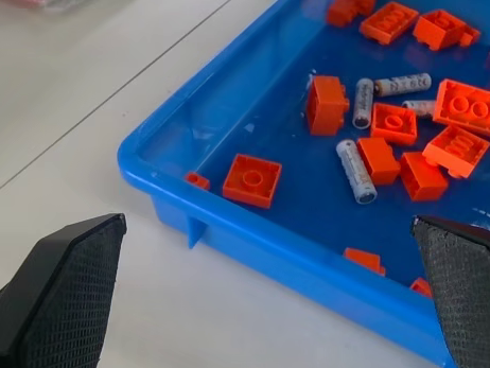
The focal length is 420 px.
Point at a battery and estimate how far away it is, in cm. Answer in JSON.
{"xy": [364, 190], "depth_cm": 25.2}
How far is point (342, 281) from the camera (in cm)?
17.1
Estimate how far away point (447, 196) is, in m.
0.266
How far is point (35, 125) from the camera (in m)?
0.294
